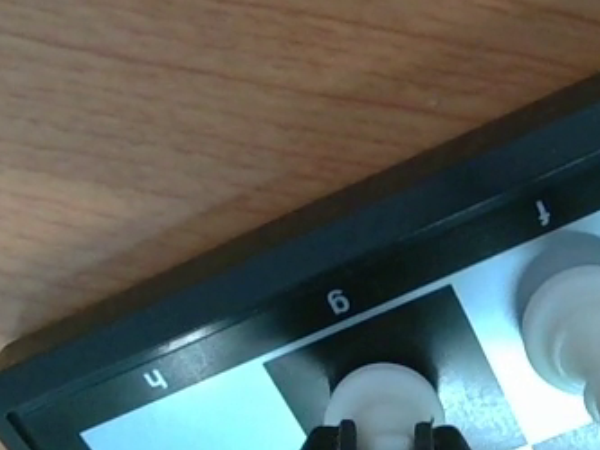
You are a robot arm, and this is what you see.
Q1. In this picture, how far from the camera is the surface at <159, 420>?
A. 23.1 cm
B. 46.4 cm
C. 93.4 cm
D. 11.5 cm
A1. D.

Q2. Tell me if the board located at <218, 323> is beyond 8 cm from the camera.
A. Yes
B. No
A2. A.

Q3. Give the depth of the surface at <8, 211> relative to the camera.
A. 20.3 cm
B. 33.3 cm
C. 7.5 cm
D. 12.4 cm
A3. D.

